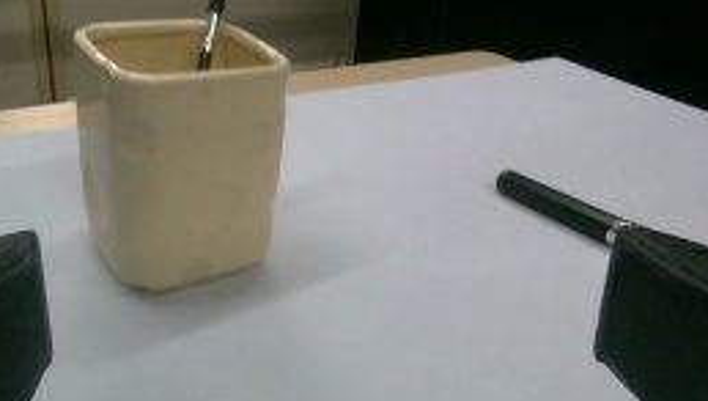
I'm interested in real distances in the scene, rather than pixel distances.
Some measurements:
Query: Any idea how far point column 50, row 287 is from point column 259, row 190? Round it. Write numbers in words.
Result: four inches
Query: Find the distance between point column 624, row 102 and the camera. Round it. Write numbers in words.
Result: twenty-five inches
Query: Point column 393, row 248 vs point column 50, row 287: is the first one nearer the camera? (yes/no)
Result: no
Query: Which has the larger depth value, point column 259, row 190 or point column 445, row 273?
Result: point column 445, row 273
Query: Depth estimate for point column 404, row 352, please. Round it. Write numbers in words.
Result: eleven inches
